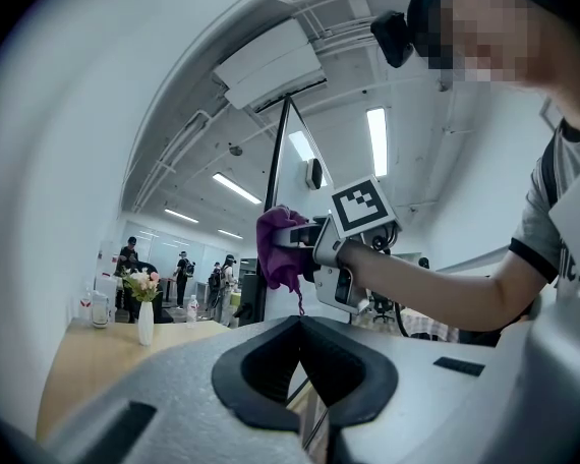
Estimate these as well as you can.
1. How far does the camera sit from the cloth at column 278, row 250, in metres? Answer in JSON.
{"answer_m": 0.25}
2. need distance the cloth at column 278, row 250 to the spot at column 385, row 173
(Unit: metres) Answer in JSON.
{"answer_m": 2.59}
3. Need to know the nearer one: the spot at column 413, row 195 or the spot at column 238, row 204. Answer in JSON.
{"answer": "spot at column 413, row 195"}
